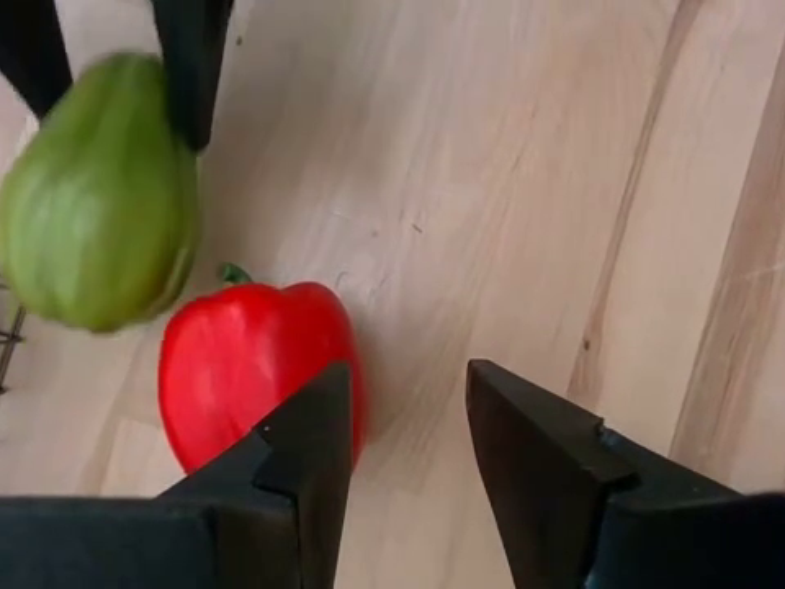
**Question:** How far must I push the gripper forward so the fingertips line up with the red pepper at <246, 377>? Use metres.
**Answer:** 0.057 metres ahead.

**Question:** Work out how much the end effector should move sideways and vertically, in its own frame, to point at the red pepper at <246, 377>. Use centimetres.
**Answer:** Move 4.7 centimetres to the left and 2.7 centimetres down.

